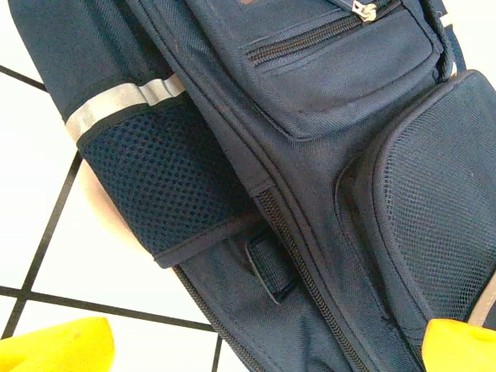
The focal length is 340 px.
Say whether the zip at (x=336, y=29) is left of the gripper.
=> No
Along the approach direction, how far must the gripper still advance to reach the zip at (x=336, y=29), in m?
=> 0.140 m forward.
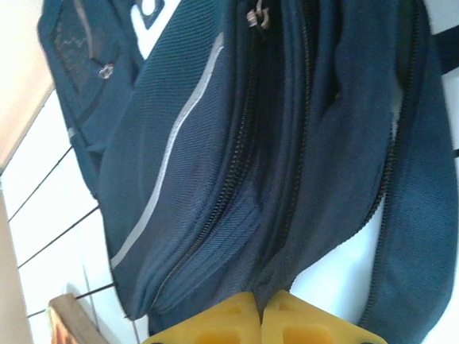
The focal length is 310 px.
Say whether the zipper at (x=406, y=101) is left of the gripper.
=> No
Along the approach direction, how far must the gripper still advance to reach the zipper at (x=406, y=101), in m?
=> 0.087 m forward.
